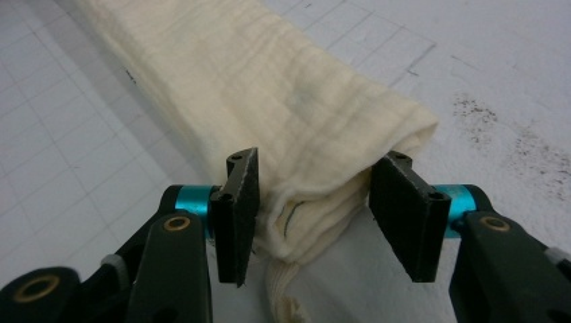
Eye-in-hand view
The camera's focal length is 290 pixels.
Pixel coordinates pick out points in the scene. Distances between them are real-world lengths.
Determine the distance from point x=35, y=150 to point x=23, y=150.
0.007m.

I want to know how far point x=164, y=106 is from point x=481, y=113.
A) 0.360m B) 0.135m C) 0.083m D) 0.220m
B)

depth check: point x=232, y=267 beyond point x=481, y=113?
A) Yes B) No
B)

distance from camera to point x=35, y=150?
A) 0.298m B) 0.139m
B)

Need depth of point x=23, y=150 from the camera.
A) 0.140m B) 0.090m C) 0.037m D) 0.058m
A)

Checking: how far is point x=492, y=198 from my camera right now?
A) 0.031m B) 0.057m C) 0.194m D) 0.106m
D)

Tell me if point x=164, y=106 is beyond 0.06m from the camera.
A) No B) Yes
B)

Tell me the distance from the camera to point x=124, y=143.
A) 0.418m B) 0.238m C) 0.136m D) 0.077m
C)

